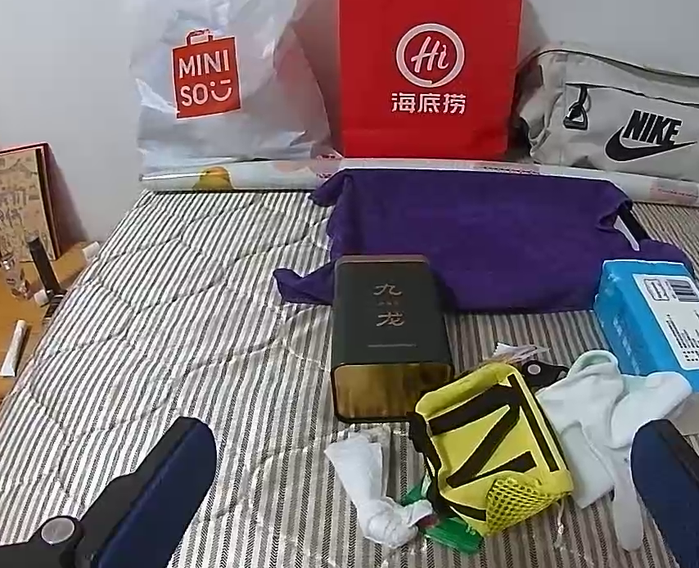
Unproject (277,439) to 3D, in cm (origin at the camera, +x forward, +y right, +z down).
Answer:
(34.2, -5.3, 10.9)

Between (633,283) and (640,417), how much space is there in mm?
150

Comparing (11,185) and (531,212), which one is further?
(11,185)

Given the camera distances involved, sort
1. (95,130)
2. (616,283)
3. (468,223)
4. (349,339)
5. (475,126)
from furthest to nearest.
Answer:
(95,130)
(475,126)
(468,223)
(616,283)
(349,339)

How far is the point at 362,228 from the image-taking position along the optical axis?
530 millimetres

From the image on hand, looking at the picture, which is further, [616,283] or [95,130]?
[95,130]

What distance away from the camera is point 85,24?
0.652m

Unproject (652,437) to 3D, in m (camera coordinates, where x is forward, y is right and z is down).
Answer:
(0.091, 0.064, 0.034)

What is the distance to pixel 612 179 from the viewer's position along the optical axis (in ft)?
1.904

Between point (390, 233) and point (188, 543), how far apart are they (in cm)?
36.6

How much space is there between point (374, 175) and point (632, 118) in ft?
1.176

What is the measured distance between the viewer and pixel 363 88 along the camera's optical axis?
613 millimetres

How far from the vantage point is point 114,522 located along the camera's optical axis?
0.074 meters

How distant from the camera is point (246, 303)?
462 millimetres

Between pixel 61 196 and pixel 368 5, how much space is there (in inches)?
26.26

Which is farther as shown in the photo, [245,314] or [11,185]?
[11,185]

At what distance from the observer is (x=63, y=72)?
69.9 cm

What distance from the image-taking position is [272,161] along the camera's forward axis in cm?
60.8

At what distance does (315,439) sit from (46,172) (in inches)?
30.01

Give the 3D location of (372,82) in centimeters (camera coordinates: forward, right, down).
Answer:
(60.7, 2.4, -25.7)

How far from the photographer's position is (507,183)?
57.4 cm

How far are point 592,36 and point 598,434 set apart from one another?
2.124 feet

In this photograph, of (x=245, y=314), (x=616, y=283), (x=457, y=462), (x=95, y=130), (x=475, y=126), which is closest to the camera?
(x=457, y=462)
